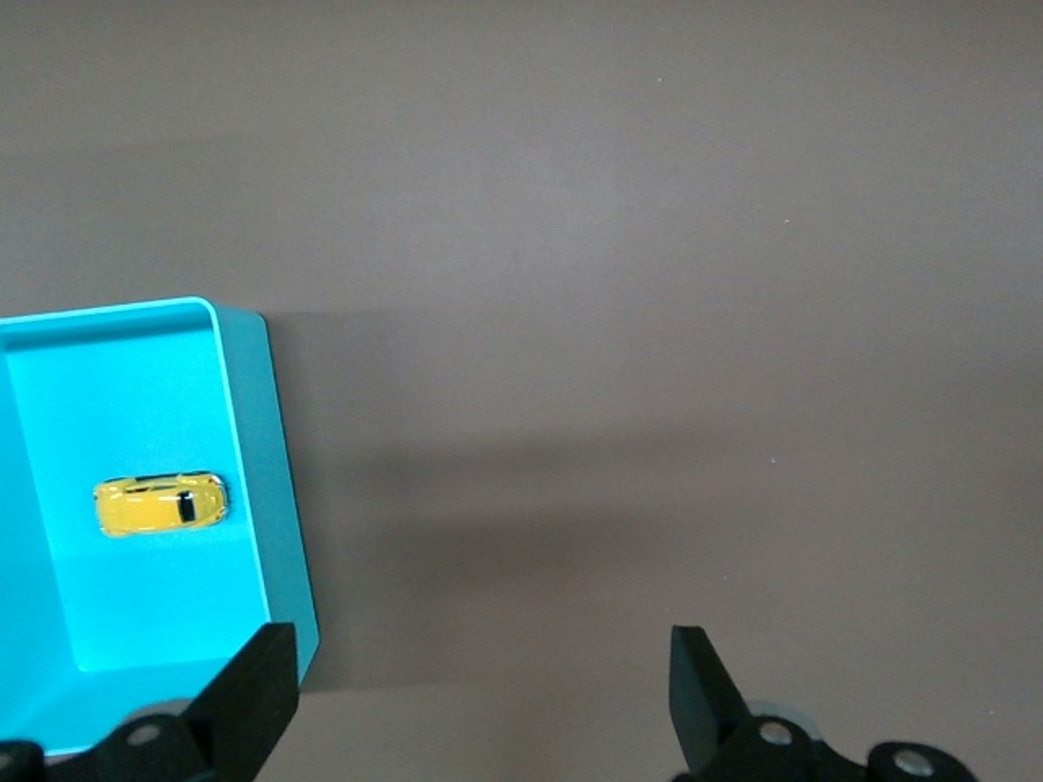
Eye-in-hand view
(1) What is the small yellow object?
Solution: It is a toy car.
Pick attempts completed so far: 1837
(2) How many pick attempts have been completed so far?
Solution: So far, 1837 pick attempts have been completed.
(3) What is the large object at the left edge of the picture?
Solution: A blue open bin
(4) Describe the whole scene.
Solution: A bright blue open container sits on a plain grey-brown surface, with a small yellow toy car lying inside it. Two black gripper fingers reach in from the bottom edge, and the rest of the surface is mostly empty.
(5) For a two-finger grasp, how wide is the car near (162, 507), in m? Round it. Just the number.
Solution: 0.05
